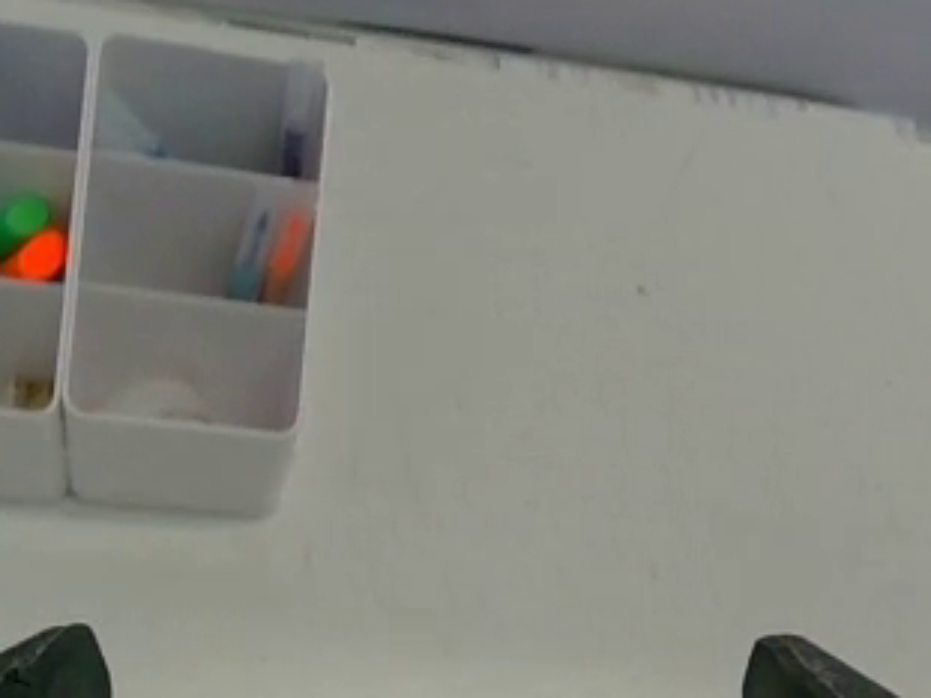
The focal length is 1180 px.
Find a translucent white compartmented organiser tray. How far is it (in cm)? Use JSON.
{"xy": [157, 145], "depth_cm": 50.1}
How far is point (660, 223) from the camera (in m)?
0.69
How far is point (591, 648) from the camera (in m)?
0.54
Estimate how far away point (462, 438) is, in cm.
58.2
